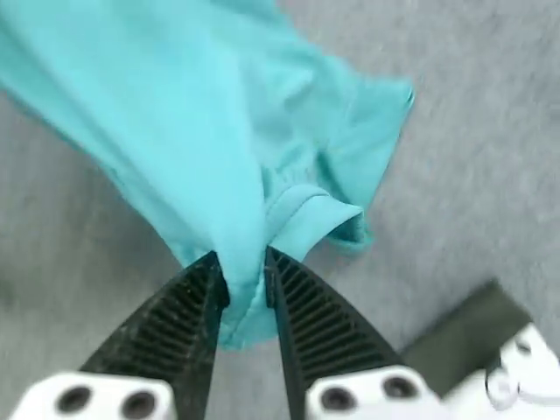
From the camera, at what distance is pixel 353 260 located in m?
0.30

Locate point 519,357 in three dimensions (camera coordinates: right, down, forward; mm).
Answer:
(173, 108, 282)

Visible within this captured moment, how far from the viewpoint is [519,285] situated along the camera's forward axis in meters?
0.32

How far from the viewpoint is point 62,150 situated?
0.26 meters

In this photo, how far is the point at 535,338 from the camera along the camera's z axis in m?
0.29

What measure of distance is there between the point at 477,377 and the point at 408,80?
219mm

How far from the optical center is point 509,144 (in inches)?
12.36

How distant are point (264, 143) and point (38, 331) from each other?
0.20 m

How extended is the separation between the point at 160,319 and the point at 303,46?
0.744 ft

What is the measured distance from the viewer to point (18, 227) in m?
0.26

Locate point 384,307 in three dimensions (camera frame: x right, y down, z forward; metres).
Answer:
(0.083, 0.078, 0.303)

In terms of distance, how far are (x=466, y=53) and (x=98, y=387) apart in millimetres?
329

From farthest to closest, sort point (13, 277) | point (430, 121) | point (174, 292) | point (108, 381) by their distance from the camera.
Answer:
point (430, 121) > point (13, 277) > point (174, 292) > point (108, 381)

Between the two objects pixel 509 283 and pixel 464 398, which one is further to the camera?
pixel 509 283

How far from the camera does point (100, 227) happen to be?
26.9cm

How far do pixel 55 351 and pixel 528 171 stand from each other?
37.4 cm

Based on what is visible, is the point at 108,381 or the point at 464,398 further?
the point at 464,398

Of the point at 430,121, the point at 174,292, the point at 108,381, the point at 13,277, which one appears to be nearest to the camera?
the point at 108,381

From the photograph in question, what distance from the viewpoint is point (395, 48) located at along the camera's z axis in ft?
0.97

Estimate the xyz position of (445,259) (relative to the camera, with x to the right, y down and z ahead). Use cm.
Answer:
(13.2, 4.2, 31.0)

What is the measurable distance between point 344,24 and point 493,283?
0.739 ft

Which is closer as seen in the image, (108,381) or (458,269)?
(108,381)

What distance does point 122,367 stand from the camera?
0.267ft
